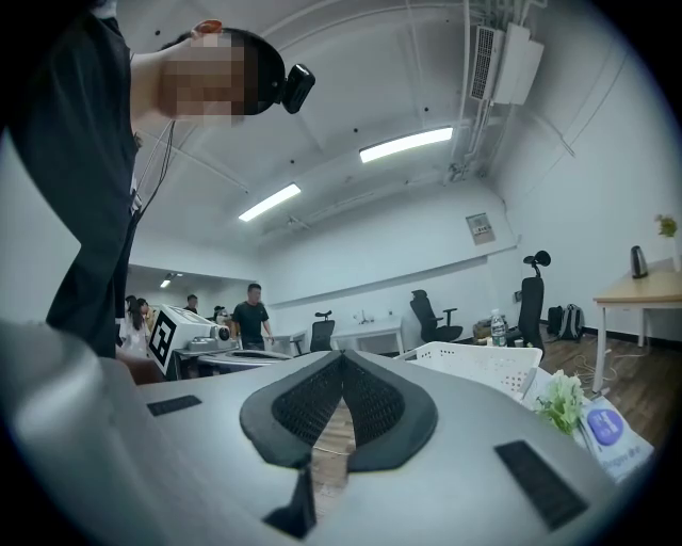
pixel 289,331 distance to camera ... 362 centimetres
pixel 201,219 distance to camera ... 269 centimetres
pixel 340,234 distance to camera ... 330 centimetres
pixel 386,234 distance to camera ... 298 centimetres
